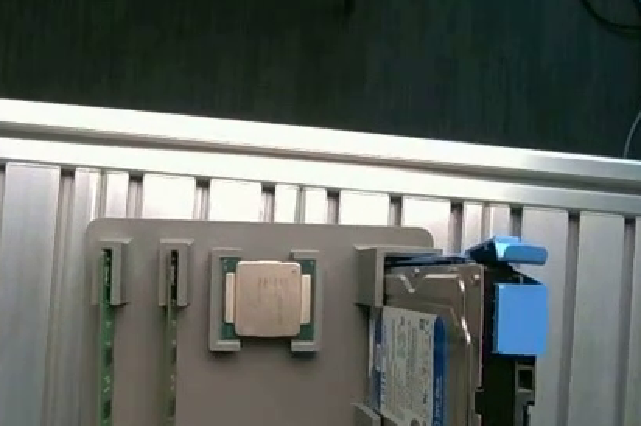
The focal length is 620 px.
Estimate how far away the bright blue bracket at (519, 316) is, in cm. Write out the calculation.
Actual span ~ 2.6 cm
Edges: (518, 355), (521, 283)
Span in pixels = sqrt((521 - 518)**2 + (355 - 283)**2) = 72 px
Depth = focal length * actual span / span in pixels = 620 * 2.6 / 72 = 22.4 cm
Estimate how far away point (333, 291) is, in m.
0.37
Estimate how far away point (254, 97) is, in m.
1.22
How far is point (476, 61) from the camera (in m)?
1.28
